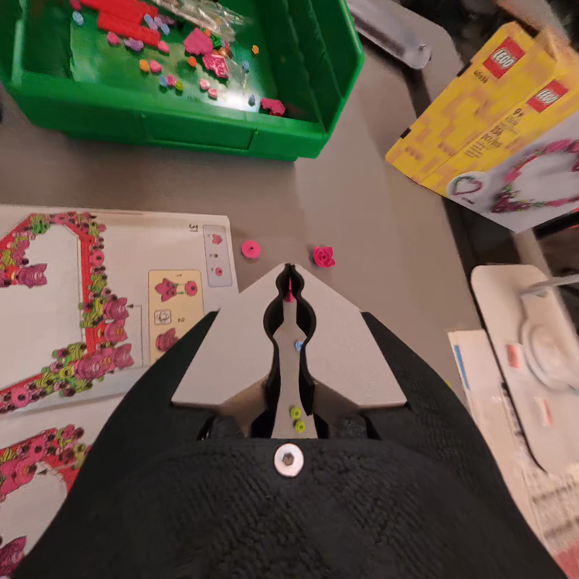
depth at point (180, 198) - 20.2 cm
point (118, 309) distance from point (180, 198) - 10.0 cm
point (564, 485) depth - 25.3 cm
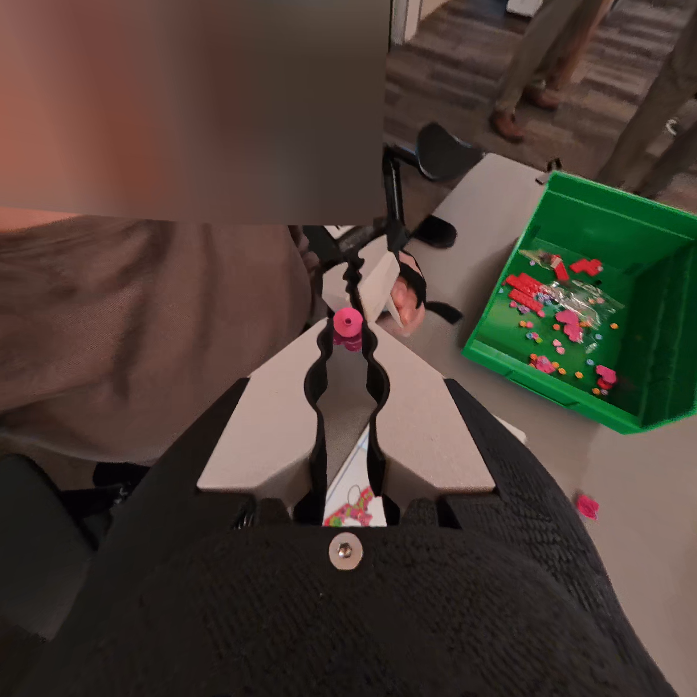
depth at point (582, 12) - 178.3 cm
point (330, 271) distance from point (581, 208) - 43.0 cm
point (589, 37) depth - 189.5 cm
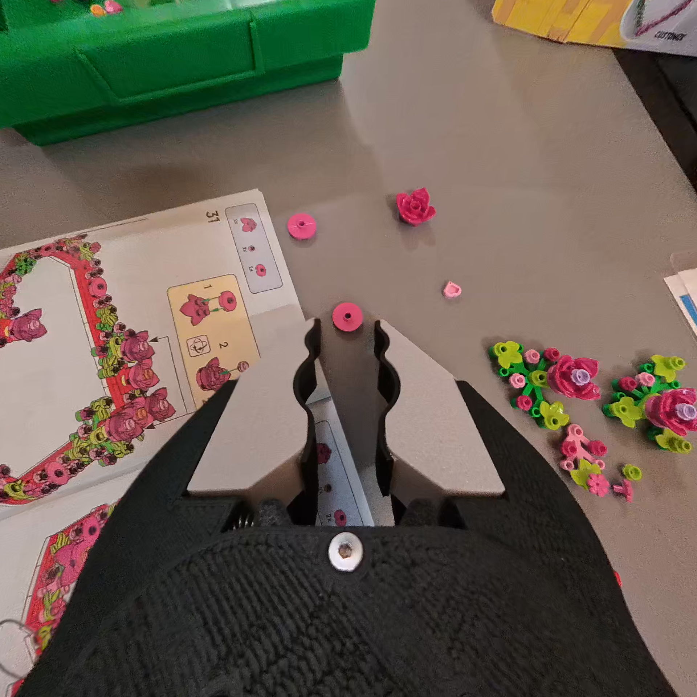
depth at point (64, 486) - 12.6 cm
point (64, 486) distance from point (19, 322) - 7.7 cm
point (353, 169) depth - 17.9 cm
